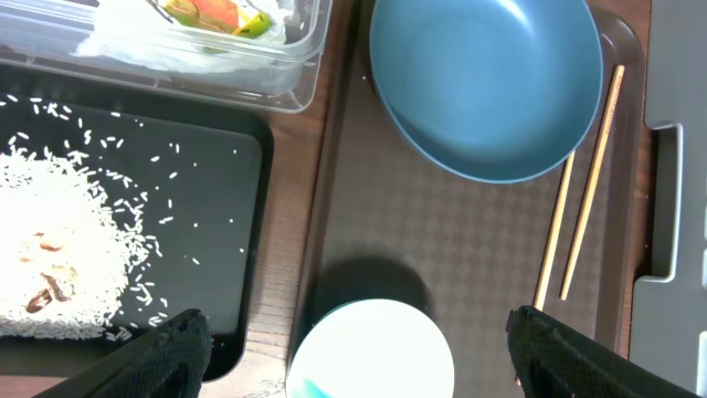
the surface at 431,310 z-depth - 31.0cm
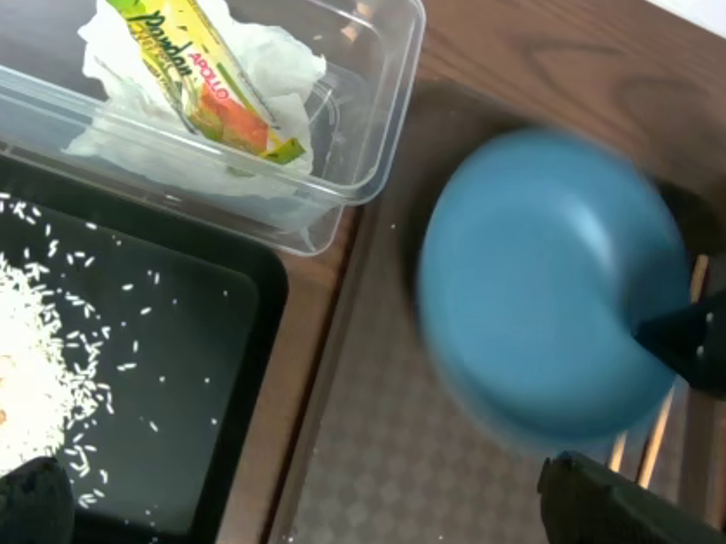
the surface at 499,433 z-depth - 38.8cm
